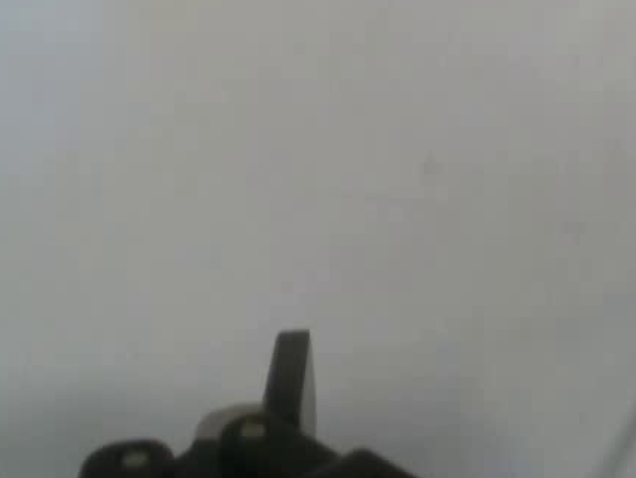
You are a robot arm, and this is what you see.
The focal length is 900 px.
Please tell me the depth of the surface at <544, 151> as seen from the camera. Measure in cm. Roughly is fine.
It's roughly 34cm from the lens.

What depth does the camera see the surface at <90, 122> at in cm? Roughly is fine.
That's 35cm.

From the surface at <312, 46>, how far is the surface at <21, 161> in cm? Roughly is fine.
Around 12cm.

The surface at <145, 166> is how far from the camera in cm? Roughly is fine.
Estimated at 35cm.

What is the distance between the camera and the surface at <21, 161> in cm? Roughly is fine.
It's 35cm away.

